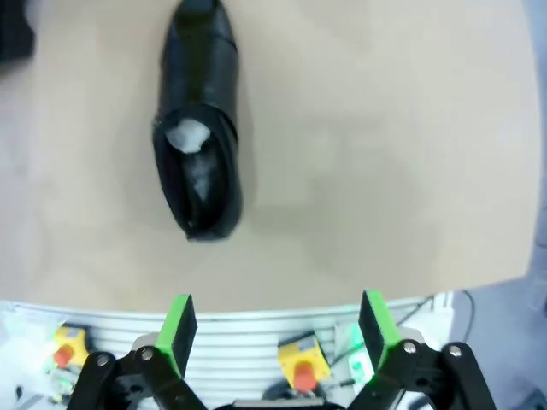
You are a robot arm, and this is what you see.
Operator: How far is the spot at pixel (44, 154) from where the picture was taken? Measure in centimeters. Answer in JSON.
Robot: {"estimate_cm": 33.9}
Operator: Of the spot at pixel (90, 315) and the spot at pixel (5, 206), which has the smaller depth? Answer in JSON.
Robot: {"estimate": "spot at pixel (5, 206)"}
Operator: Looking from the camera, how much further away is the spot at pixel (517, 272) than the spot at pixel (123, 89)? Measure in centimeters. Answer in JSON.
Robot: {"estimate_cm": 4.8}
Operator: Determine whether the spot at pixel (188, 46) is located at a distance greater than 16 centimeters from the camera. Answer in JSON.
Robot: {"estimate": true}
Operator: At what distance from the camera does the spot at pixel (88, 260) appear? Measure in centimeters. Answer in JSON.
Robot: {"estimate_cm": 37.2}
